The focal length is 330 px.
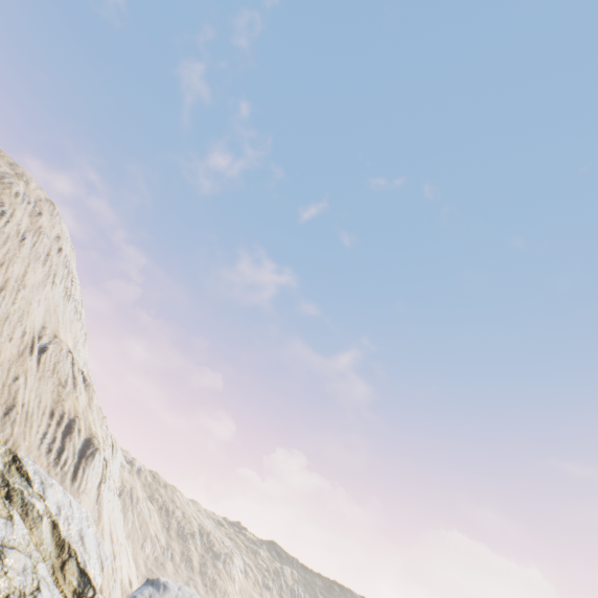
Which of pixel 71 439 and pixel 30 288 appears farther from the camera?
pixel 30 288

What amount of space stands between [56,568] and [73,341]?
5688cm

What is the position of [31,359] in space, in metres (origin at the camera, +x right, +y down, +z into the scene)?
(-33.54, 7.43, 43.00)

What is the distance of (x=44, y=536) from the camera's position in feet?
50.3

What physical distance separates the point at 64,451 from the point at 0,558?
101 feet

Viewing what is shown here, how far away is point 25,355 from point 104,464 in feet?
54.4

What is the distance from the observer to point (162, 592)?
72.8 ft

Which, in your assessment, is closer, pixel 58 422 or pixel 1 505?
pixel 1 505

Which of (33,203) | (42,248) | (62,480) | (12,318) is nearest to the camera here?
(62,480)

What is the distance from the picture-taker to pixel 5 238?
48.2 m

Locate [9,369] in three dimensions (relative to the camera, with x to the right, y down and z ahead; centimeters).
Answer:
(-3225, 777, 3830)

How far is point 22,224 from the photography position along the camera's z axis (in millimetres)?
53862

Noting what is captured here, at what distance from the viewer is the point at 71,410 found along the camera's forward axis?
146 feet

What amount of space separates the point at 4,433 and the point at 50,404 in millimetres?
9573

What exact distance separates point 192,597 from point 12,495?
51.1 ft

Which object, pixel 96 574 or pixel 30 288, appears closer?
pixel 96 574

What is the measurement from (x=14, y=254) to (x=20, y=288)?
545 cm

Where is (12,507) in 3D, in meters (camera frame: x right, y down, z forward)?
(-11.87, 8.59, 14.36)

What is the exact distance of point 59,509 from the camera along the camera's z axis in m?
16.8

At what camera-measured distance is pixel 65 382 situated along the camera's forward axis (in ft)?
156

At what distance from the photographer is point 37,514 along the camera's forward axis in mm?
15438

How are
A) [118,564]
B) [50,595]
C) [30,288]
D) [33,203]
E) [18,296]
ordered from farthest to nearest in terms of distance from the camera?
[33,203]
[30,288]
[18,296]
[118,564]
[50,595]

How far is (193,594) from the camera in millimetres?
24103
